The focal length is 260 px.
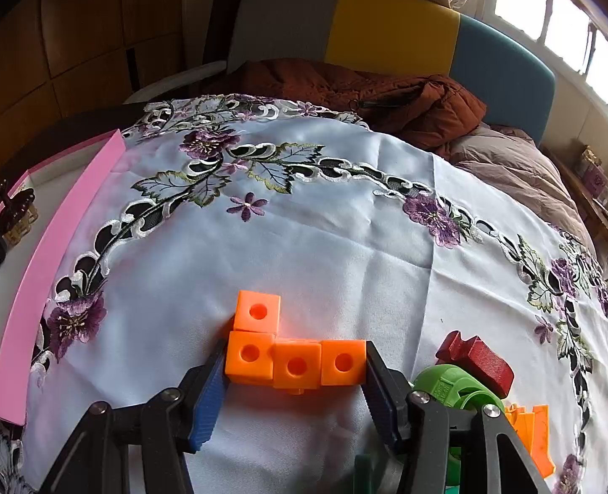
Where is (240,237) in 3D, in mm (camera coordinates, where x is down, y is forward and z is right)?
(-6, 159, -40)

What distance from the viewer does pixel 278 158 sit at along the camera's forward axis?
0.741ft

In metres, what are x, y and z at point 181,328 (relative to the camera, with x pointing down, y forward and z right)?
(0.040, 0.116, -0.063)

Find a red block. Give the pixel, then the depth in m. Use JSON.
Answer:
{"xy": [479, 358], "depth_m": 0.095}

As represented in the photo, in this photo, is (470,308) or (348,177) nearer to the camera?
(470,308)

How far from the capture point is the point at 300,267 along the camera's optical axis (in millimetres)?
151

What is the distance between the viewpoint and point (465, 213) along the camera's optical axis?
8.54 inches

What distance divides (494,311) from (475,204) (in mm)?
133

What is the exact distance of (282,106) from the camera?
310 millimetres

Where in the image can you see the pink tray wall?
(44, 269)

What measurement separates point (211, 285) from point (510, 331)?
8.22 inches

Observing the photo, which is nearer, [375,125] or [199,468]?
[199,468]

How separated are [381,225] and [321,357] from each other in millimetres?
116

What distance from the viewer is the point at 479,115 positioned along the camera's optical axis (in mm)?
452

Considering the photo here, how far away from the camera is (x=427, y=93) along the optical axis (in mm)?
421

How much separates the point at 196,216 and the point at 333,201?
99 mm

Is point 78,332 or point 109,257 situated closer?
point 78,332

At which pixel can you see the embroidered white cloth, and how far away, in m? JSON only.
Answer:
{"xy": [318, 236], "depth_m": 0.169}

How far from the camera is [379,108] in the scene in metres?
0.47

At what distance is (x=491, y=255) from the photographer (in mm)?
186
